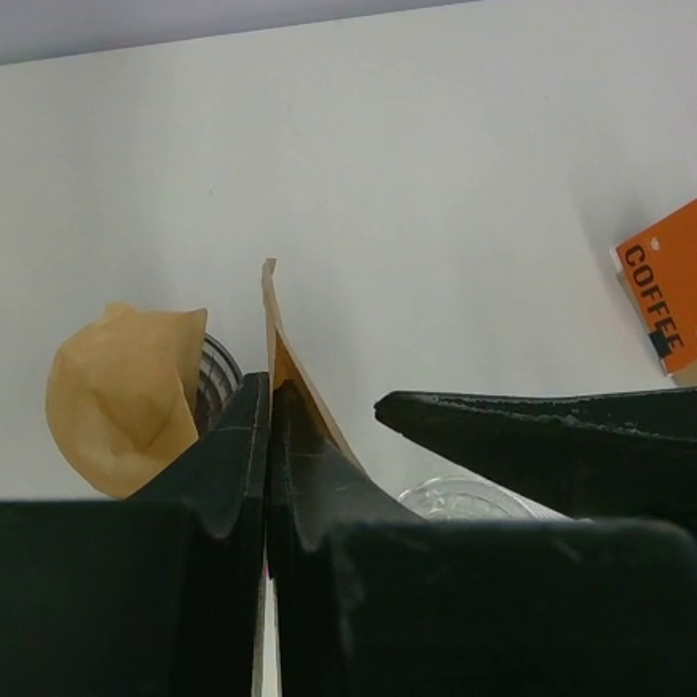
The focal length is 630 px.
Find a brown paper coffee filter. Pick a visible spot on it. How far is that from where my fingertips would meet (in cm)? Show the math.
Where the fingertips would meet: pixel (268, 395), depth ≈ 14.9 cm
Brown paper coffee filter: pixel (123, 378), depth ≈ 36.6 cm
Forward = object depth - fingertip depth = 36.6 - 14.9 = 21.7 cm
Right of the fingertips ≈ -8.4 cm
Down from the fingertips ≈ 1.8 cm
Total distance = √(forward² + right² + down²) = √(21.7² + (-8.4)² + 1.8²) = 23.3 cm
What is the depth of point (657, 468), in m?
0.128
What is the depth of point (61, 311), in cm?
59.3
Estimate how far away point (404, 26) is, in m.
0.676
